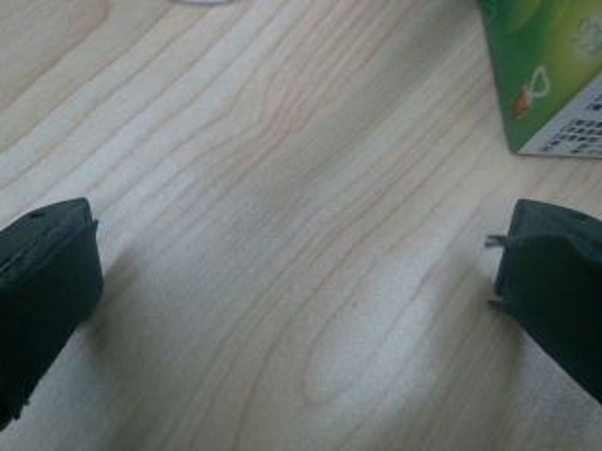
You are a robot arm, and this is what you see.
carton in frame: Yes
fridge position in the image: Not in view
